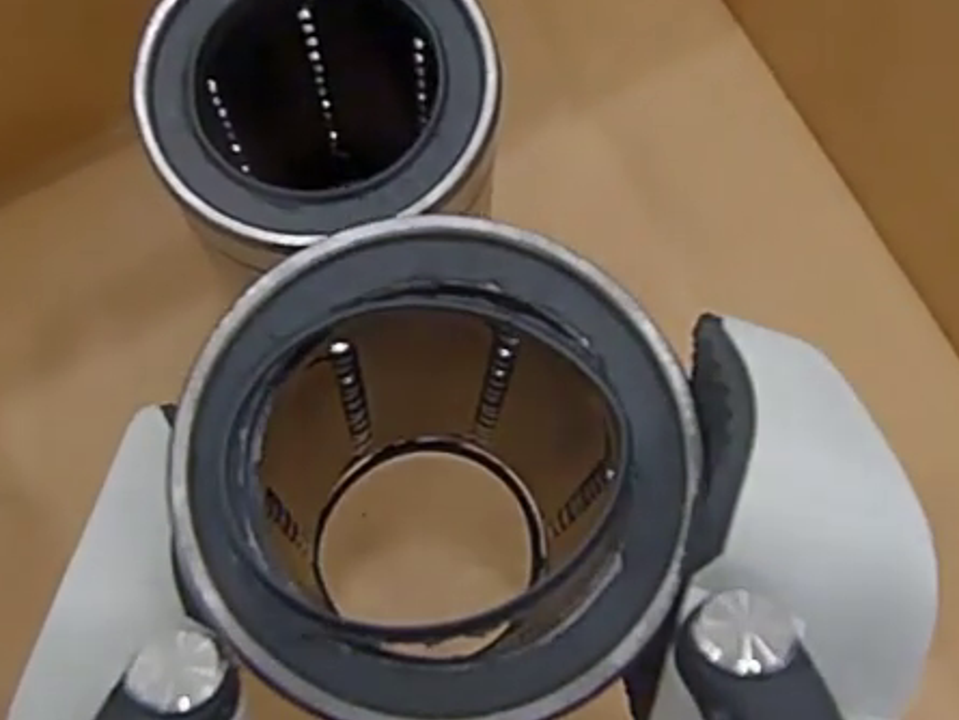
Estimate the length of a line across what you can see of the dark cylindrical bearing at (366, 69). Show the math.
Physical size ≈ 5.1 cm
Opposite edges: (139, 131), (490, 36)
Apparent size = √((490 − 139)² + (131 − 36)²) = 364 px
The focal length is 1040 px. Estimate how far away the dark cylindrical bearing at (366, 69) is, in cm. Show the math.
Depth = focal length × physical size ÷ apparent size = 1040 × 5.1 ÷ 364 = 14.6 cm
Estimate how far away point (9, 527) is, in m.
0.199
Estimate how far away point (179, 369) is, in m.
0.207
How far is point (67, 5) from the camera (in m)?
0.183
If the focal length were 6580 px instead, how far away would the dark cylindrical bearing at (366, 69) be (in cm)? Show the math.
Depth = focal length × physical size ÷ apparent size = 6580 × 5.1 ÷ 364 = 92.2 cm
